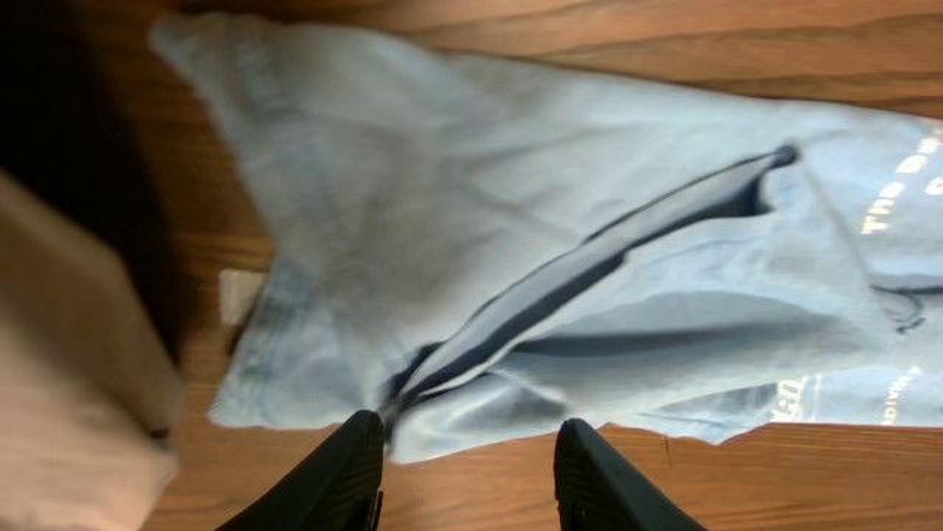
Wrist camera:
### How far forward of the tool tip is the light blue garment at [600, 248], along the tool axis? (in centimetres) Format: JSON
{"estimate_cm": 9.2}

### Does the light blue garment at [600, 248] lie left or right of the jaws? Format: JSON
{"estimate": "right"}

